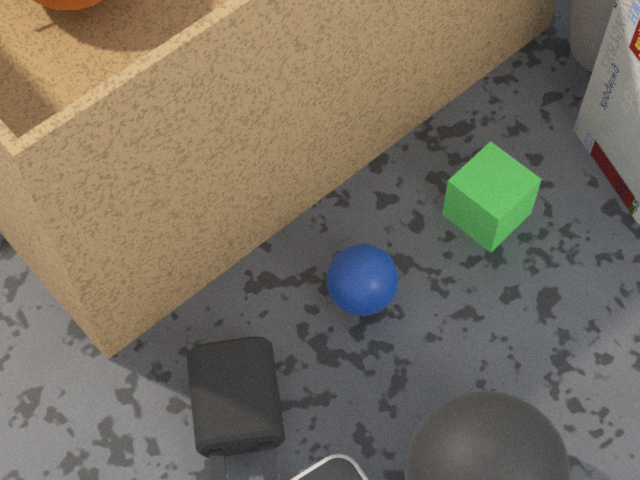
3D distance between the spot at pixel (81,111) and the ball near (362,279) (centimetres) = 17
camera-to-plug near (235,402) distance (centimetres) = 47
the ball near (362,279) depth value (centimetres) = 49
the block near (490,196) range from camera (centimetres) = 51
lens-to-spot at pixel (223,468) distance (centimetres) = 47
